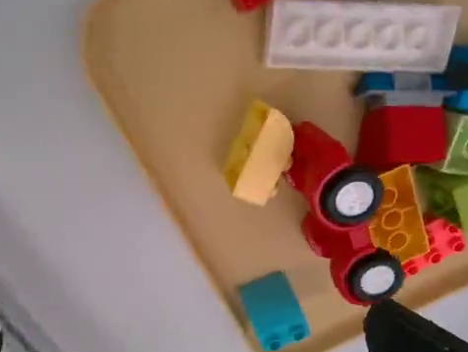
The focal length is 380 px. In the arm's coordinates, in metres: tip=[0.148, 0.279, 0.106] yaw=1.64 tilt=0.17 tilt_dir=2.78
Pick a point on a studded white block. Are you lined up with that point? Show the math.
Studded white block: at (360, 35)
Where the gripper would land: (166, 170)
Offset right in the image ≈ 0.102 m
Offset up in the image ≈ 0.075 m
Image right, in the arm's axes = (cos(yaw), sin(yaw)) = (cos(1.64), sin(1.64)) = (-0.069, 0.998)
Image up, in the arm's axes = (-sin(yaw), cos(yaw)) = (-0.998, -0.069)
Move = offset right × image right + offset up × image up = 0.102 × (-0.069, 0.998) + 0.075 × (-0.998, -0.069) = (-0.082, 0.097) m
Goal = tip + move = (0.148, 0.279) + (-0.082, 0.097) = (0.066, 0.376) m
Distance to move = √((-0.082)² + 0.097²) = 0.127 m
Lined up (within 0.02 m)? 0.127 ≥ 0.02, so no
